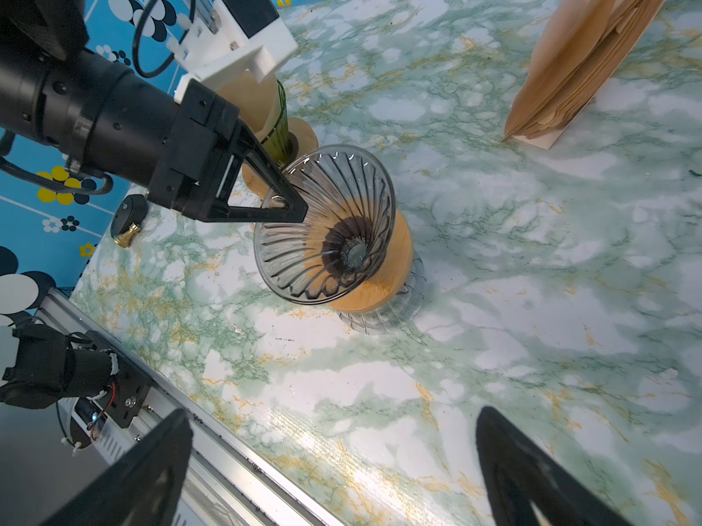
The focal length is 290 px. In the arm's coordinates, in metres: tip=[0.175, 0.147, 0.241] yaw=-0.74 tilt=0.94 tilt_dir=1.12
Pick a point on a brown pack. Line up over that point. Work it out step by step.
Brown pack: pixel (571, 68)
Spot straight below the gripper: (416, 403)
Gap right in the picture ≈ 0.178 m
Gap up in the picture ≈ 0.262 m
Picture right, in the arm's axes = (cos(yaw), sin(yaw)) = (cos(-0.74), sin(-0.74)) = (0.738, -0.674)
Picture up, in the arm's axes = (-sin(yaw), cos(yaw)) = (0.674, 0.738)
Move = gap right × picture right + gap up × picture up = 0.178 × (0.738, -0.674) + 0.262 × (0.674, 0.738) = (0.308, 0.073) m
Goal = tip + move = (0.175, 0.147) + (0.308, 0.073) = (0.483, 0.220) m
Length of the move = √(0.308² + 0.073²) = 0.317 m
Lined up before the move (within 0.02 m)? 0.317 ≥ 0.02, so no
